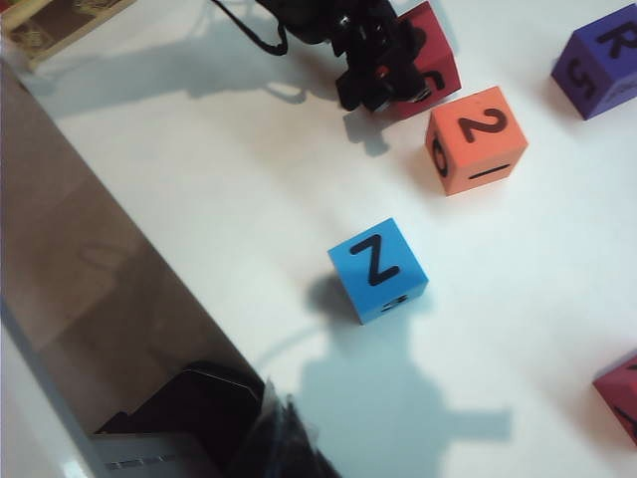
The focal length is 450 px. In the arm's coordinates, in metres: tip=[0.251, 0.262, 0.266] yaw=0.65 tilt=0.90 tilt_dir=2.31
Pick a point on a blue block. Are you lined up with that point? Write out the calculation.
Blue block: at (381, 274)
Where the gripper would land, going straight down: (351, 403)
Offset right in the image: about 0.023 m
Offset up in the image: about 0.079 m
Image right, in the arm's axes = (cos(yaw), sin(yaw)) = (cos(0.65), sin(0.65)) = (0.796, 0.605)
Image up, in the arm's axes = (-sin(yaw), cos(yaw)) = (-0.605, 0.796)
Move = offset right * image right + offset up * image up = 0.023 * (0.796, 0.605) + 0.079 * (-0.605, 0.796) = (-0.029, 0.077) m
Goal = tip + move = (0.251, 0.262) + (-0.029, 0.077) = (0.222, 0.339) m
Length of the move = sqrt((-0.029)^2 + 0.077^2) = 0.082 m
Lined up (within 0.02 m)? 0.082 >= 0.02, so no
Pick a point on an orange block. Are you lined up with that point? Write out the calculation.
Orange block: at (476, 143)
Where the gripper would land, going straight down: (351, 403)
Offset right in the image: about 0.089 m
Offset up in the image: about 0.170 m
Image right, in the arm's axes = (cos(yaw), sin(yaw)) = (cos(0.65), sin(0.65)) = (0.796, 0.605)
Image up, in the arm's axes = (-sin(yaw), cos(yaw)) = (-0.605, 0.796)
Move = offset right * image right + offset up * image up = 0.089 * (0.796, 0.605) + 0.170 * (-0.605, 0.796) = (-0.032, 0.189) m
Goal = tip + move = (0.251, 0.262) + (-0.032, 0.189) = (0.219, 0.451) m
Length of the move = sqrt((-0.032)^2 + 0.189^2) = 0.192 m
Lined up (within 0.02 m)? 0.192 >= 0.02, so no
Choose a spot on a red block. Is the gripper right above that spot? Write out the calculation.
Red block: at (618, 385)
Where the gripper would land, going straight down: (351, 403)
Offset right in the image: about 0.164 m
Offset up in the image: about 0.015 m
Image right, in the arm's axes = (cos(yaw), sin(yaw)) = (cos(0.65), sin(0.65)) = (0.796, 0.605)
Image up, in the arm's axes = (-sin(yaw), cos(yaw)) = (-0.605, 0.796)
Move = offset right * image right + offset up * image up = 0.164 * (0.796, 0.605) + 0.015 * (-0.605, 0.796) = (0.121, 0.111) m
Goal = tip + move = (0.251, 0.262) + (0.121, 0.111) = (0.372, 0.373) m
Length of the move = sqrt(0.121^2 + 0.111^2) = 0.164 m
Lined up (within 0.02 m)? 0.164 >= 0.02, so no
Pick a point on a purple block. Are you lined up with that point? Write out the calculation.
Purple block: at (595, 69)
Where the gripper would land, going straight down: (351, 403)
Offset right in the image: about 0.178 m
Offset up in the image: about 0.230 m
Image right, in the arm's axes = (cos(yaw), sin(yaw)) = (cos(0.65), sin(0.65)) = (0.796, 0.605)
Image up, in the arm's axes = (-sin(yaw), cos(yaw)) = (-0.605, 0.796)
Move = offset right * image right + offset up * image up = 0.178 * (0.796, 0.605) + 0.230 * (-0.605, 0.796) = (0.003, 0.291) m
Goal = tip + move = (0.251, 0.262) + (0.003, 0.291) = (0.254, 0.553) m
Length of the move = sqrt(0.003^2 + 0.291^2) = 0.291 m
Lined up (within 0.02 m)? 0.291 >= 0.02, so no
